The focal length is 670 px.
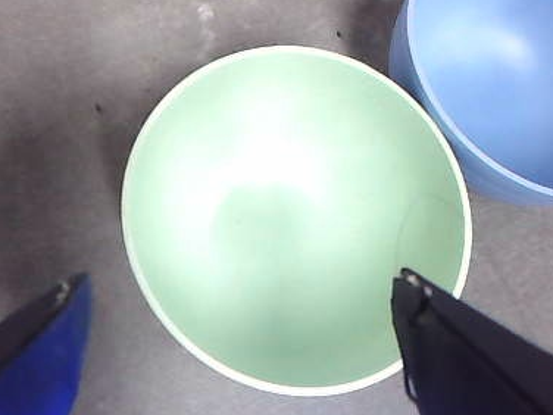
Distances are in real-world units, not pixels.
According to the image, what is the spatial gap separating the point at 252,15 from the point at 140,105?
0.289ft

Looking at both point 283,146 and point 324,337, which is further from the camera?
point 283,146

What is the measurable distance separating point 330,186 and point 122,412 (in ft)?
0.91

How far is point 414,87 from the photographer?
31.6 cm

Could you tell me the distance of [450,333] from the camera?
9.1 cm

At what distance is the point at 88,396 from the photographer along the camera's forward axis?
31.8 cm

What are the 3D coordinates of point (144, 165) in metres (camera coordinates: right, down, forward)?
(-0.057, -0.018, 0.285)

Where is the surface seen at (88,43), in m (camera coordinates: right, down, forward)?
(-0.105, -0.092, 0.366)

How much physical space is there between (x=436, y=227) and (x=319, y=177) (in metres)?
0.07

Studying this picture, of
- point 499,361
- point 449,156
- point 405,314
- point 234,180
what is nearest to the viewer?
point 499,361

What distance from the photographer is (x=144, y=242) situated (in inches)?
11.11

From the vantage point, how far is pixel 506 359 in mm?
81

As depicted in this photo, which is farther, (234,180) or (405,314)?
(234,180)

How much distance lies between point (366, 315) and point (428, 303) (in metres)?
0.22

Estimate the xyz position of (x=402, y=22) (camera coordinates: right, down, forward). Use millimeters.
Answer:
(60, -89, 318)

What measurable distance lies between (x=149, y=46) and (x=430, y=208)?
0.589 feet

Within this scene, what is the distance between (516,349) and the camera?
0.08 m

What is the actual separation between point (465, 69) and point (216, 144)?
0.530ft

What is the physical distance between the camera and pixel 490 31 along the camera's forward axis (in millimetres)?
398

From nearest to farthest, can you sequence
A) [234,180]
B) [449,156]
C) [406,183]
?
[449,156], [406,183], [234,180]

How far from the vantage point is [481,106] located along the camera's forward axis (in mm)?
393

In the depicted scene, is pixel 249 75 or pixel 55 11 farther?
pixel 55 11

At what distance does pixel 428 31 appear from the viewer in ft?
1.24
